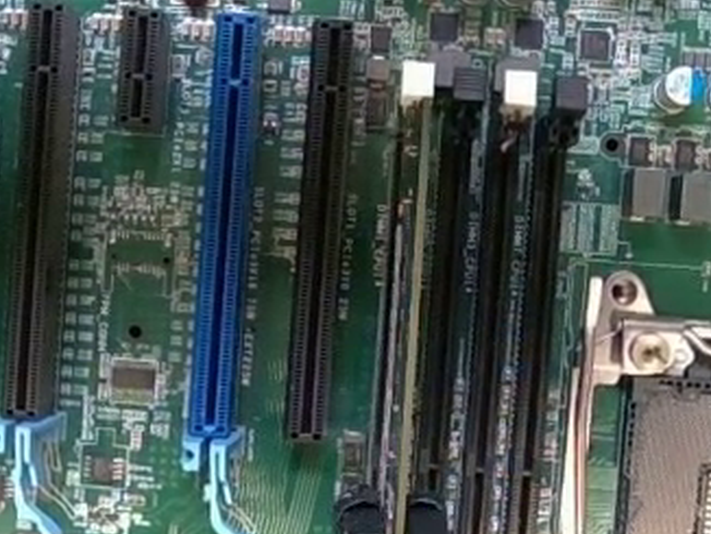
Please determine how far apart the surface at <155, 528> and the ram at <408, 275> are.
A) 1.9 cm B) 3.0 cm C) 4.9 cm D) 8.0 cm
D)
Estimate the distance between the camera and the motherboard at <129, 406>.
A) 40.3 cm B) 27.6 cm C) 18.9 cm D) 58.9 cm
C)
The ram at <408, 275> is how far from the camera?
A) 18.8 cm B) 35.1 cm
A)
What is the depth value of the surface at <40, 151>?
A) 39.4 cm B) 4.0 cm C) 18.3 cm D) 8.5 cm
C)
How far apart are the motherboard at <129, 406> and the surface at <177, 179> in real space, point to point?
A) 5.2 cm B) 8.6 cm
A)
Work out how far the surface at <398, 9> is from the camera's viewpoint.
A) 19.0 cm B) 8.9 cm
A)
